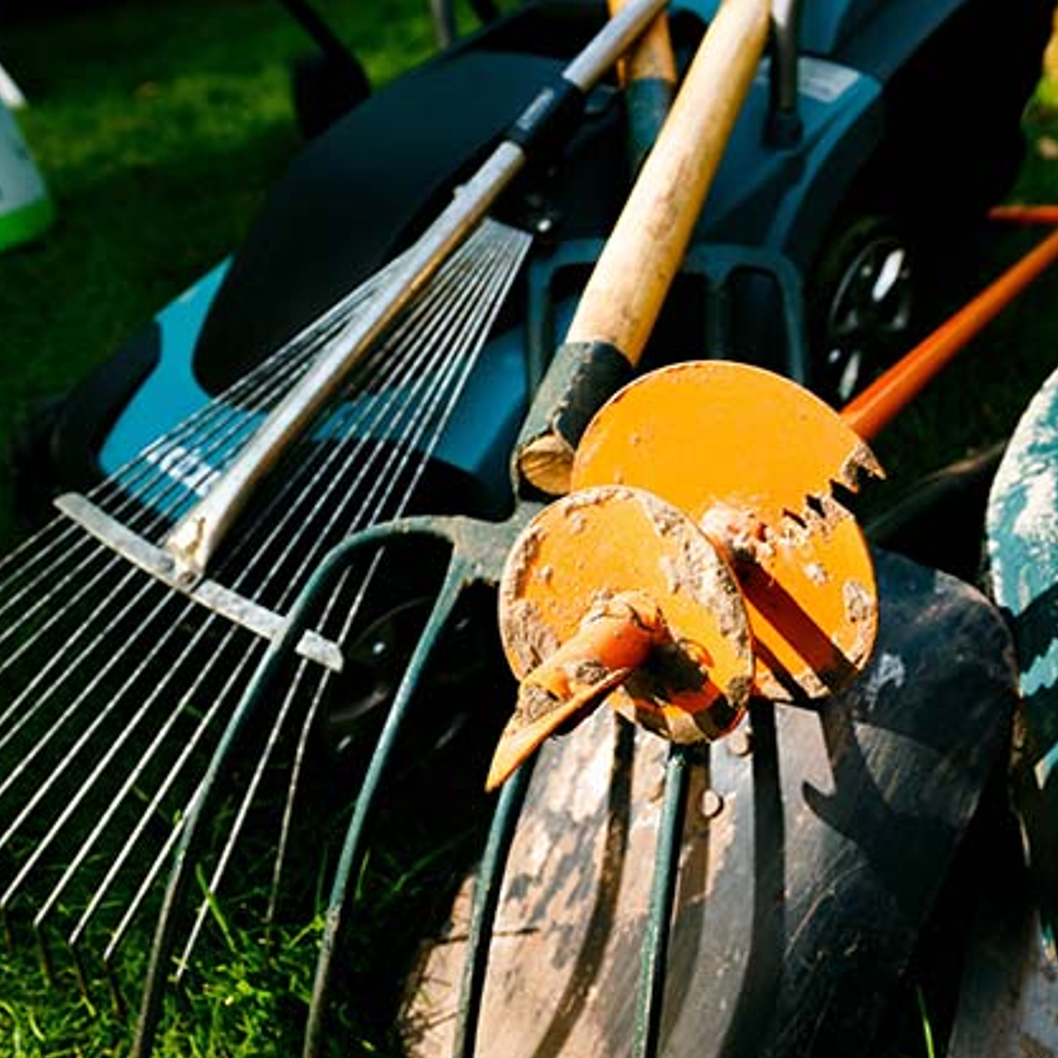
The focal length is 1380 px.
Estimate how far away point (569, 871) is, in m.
0.705
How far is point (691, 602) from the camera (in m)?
0.467
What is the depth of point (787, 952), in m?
0.639
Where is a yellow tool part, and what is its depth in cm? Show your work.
Pixel: (757, 506)
Endpoints: (660, 369), (863, 663)
Apparent size = √((863 - 660)² + (663 - 369)²) = 357 px
Real size ≈ 13.6 cm
Depth = focal length × real size / apparent size = 1380 × 13.6 / 357 = 52.6 cm
